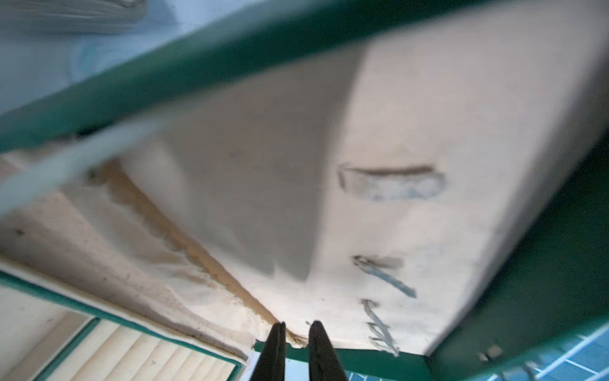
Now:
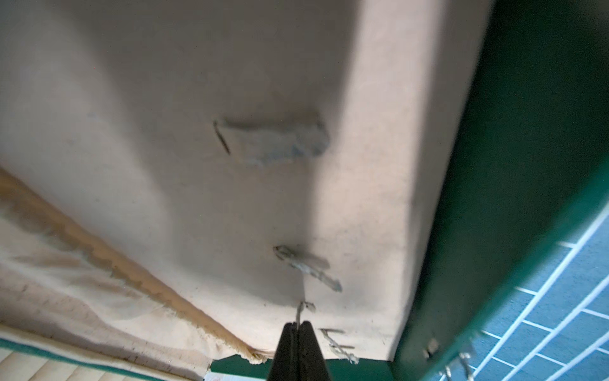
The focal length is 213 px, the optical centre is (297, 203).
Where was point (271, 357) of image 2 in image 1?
[307, 342]
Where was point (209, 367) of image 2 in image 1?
[253, 347]
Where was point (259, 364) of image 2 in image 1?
[300, 348]
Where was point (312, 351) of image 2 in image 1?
on the gripper
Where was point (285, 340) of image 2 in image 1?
on the gripper
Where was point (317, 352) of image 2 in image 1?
on the gripper
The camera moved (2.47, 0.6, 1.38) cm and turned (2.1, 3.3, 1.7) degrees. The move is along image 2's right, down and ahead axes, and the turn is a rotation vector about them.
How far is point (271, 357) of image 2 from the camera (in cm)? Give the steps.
Same point in image 1: (307, 342)
Lens distortion: small, but non-square pixels can throw off triangulation
Depth by eye ~ 18.8 cm
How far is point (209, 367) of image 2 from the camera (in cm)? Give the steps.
Same point in image 1: (253, 347)
Lens distortion: small, but non-square pixels can throw off triangulation
Depth by eye ~ 19.0 cm
